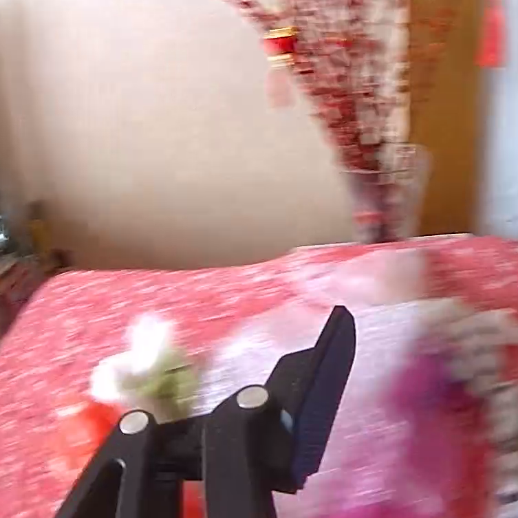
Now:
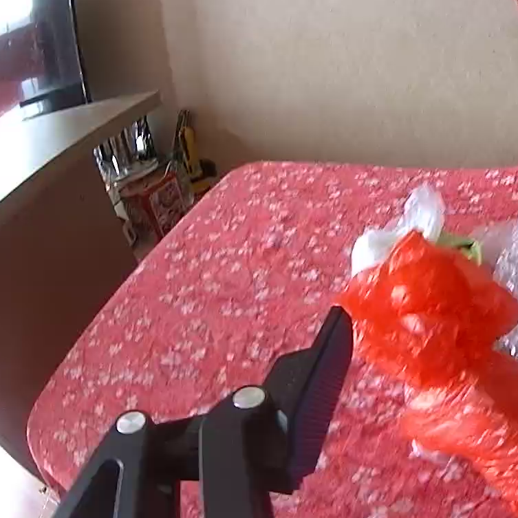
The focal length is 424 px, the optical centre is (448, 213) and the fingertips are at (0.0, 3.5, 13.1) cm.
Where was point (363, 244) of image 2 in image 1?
[103, 371]
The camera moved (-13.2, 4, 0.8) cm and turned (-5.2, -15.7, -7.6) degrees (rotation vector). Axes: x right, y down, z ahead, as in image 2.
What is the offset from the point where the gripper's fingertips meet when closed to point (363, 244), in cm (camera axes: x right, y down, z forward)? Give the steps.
In image 1: (103, 371)
Lens distortion: too large to triangulate
Depth by eye ≈ 25.4 cm
Right of the camera = (x - centre x) * depth / focal length = (363 - 448) * 25.4 / 424 = -5.1 cm
Down from the camera = (y - centre y) * depth / focal length = (244 - 213) * 25.4 / 424 = 1.9 cm
Offset = (right, down, depth) - fingertips = (-5.1, 1.9, 25.4) - (0.0, 3.5, 13.1) = (-5.1, -1.6, 12.3) cm
If I closed now, would that point be between the fingertips? no
